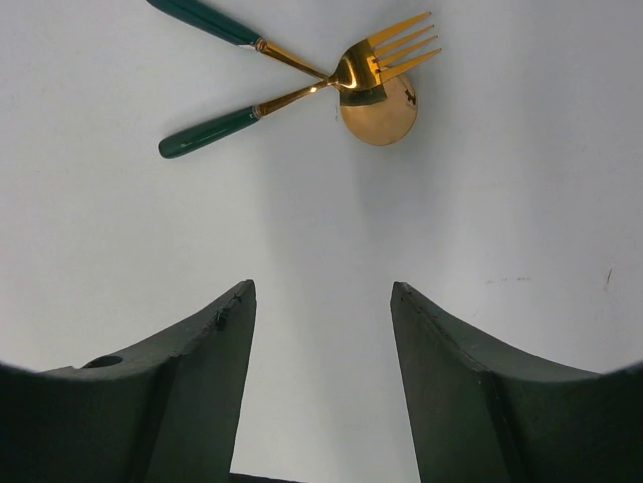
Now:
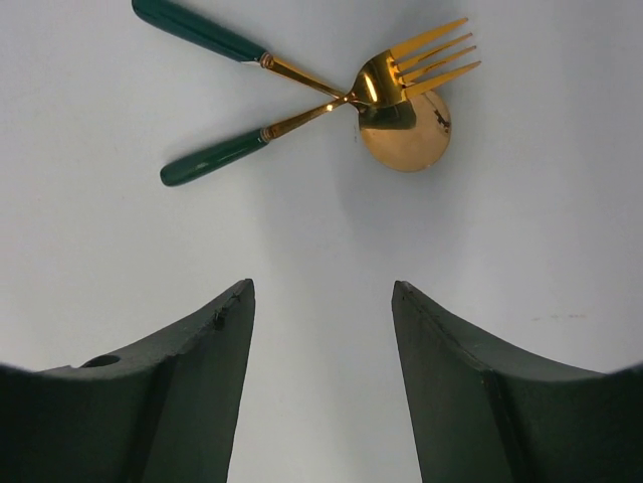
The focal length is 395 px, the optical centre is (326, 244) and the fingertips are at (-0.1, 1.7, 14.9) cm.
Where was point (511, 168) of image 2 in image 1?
[470, 144]
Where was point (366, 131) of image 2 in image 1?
[345, 109]
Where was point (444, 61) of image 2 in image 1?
[412, 50]
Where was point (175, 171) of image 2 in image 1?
[172, 144]
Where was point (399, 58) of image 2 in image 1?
[375, 47]
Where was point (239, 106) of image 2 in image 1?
[234, 86]
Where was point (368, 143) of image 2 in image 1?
[346, 119]
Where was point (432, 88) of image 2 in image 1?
[402, 72]
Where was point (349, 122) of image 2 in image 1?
[330, 101]
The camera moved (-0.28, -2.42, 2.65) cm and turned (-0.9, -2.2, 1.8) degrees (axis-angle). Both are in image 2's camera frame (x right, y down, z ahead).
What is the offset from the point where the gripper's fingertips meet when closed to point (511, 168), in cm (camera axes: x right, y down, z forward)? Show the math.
In image 1: (470, 144)
Lens distortion: small
Corrected for the turn = (470, 144) rotated by (0.9, 2.2, -1.8) degrees = (485, 131)
Parallax in y = 131 − 168 = -37 px
Pixels from centre = 131 − 244 = -113 px
Depth = (focal length × move down − pixels from centre × move ahead) / parallax = (395 × (-2.42) − (-113) × 2.65) / (-37) = (-955.9 − (-299.45)) / (-37) = -656.45 / (-37) = 17.7 cm
Right of the camera ≈ 8.5 cm
Down from the camera ≈ -3.5 cm
From the fingertips = (right, down, depth) − fingertips = (8.5, -3.5, 17.7) − (-0.1, 1.7, 14.9) = (8.6, -5.2, 2.8) cm
Would closing now pinch that exact spot? no
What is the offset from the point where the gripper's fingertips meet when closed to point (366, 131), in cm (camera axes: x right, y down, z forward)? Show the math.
In image 1: (345, 109)
Lens distortion: small
Corrected for the turn = (345, 109) rotated by (0.9, 2.2, -1.8) degrees = (356, 101)
Parallax in y = 101 − 131 = -30 px
Pixels from centre = 101 − 244 = -143 px
Depth = (focal length × move down − pixels from centre × move ahead) / parallax = (395 × (-2.42) − (-143) × 2.65) / (-30) = (-955.9 − (-378.95)) / (-30) = -576.95 / (-30) = 19.2 cm
Right of the camera = (x − centre x) × depth / focal length = (366 − 326) × 19.2 / 395 = 1.9 cm
Down from the camera = (y − centre y) × depth / focal length = (131 − 244) × 19.2 / 395 = -5.5 cm
From the fingertips = (right, down, depth) − fingertips = (1.9, -5.5, 19.2) − (-0.1, 1.7, 14.9) = (2.0, -7.2, 4.3) cm
Would closing now pinch that exact spot? no
